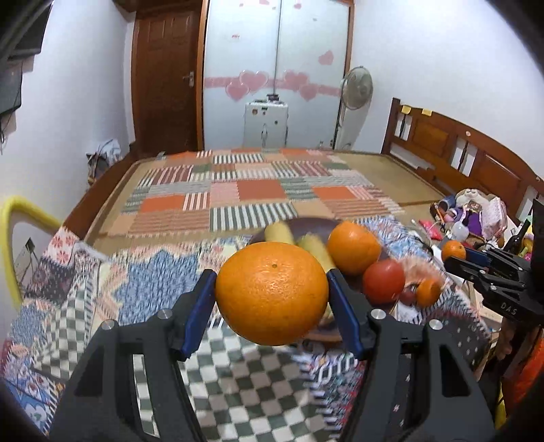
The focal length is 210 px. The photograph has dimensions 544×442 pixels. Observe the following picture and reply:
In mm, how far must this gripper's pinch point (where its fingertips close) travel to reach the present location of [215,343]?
111

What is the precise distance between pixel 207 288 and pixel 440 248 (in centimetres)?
70.4

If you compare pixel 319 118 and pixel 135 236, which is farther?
pixel 319 118

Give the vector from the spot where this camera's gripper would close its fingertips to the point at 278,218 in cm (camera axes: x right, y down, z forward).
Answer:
(2.0, -3.7, 54.6)

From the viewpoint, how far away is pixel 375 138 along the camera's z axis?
5.444 feet

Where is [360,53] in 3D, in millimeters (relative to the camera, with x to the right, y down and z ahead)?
(902, -1713, 1503)

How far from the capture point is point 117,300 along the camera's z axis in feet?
0.623

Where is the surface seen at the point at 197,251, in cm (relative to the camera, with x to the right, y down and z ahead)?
(-10.6, 4.5, 27.8)

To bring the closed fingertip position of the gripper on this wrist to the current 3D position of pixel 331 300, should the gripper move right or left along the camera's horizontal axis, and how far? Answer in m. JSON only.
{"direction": "right", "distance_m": 0.032}

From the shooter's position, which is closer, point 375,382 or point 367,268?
point 375,382

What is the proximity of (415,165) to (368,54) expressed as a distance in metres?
1.234

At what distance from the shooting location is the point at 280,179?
3.033ft

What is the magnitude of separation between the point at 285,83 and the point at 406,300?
211.7cm

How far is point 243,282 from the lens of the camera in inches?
3.70

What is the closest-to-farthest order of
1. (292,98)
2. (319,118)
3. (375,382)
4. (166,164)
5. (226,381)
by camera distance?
(375,382) → (226,381) → (166,164) → (292,98) → (319,118)

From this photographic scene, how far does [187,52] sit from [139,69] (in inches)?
24.97

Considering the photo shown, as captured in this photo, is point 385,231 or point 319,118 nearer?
point 385,231

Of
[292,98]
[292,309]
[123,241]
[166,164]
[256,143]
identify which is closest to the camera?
[292,309]

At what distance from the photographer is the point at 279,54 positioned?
1.559m

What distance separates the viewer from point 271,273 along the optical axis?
9.5cm

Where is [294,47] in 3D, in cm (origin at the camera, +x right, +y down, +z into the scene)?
(21.1, -169.1, 153.5)

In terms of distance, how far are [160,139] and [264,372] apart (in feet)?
9.187

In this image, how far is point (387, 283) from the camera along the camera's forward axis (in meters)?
0.179

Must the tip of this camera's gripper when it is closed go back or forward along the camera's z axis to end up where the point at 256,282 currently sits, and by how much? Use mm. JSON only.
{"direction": "back", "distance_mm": 38}

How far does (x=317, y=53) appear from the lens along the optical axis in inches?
63.27

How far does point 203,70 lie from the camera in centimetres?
147.4

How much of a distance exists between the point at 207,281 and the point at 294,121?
219.2 centimetres
